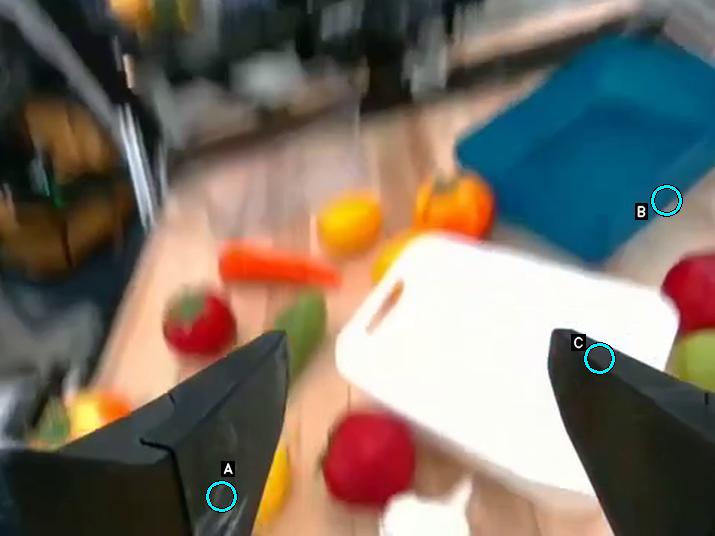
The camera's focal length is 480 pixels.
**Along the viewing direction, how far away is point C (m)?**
0.087 m

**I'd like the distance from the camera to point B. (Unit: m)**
0.424 m

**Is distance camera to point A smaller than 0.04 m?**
no

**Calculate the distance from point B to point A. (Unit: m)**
0.469 m

